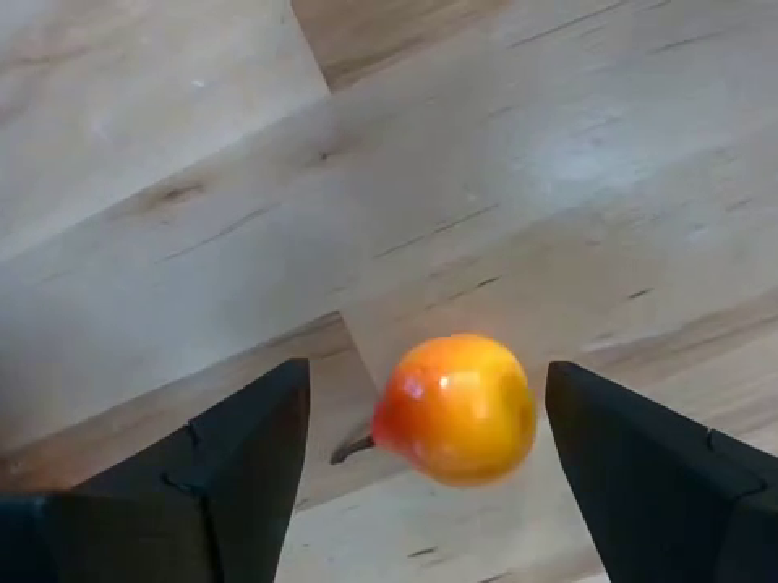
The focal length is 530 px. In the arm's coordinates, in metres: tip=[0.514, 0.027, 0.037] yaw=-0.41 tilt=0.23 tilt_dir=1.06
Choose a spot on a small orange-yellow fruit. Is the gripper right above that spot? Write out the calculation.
Small orange-yellow fruit: at (454, 407)
Going straight down, the gripper lands at: (423, 384)
Error right in the image ~ 0.006 m
Error up in the image ~ -0.004 m
Image right, in the arm's axes = (cos(yaw), sin(yaw)) = (cos(-0.41), sin(-0.41)) = (0.917, -0.399)
Image up, in the arm's axes = (-sin(yaw), cos(yaw)) = (0.399, 0.917)
Move = error right * image right + error up * image up = 0.006 * (0.917, -0.399) + (-0.004) * (0.399, 0.917) = (0.004, -0.006) m
Goal = tip + move = (0.514, 0.027) + (0.004, -0.006) = (0.518, 0.021) m
Distance to move = sqrt(0.004**2 + (-0.006)**2) = 0.007 m
Lined up (within 0.02 m)? 0.007 < 0.02, so yes
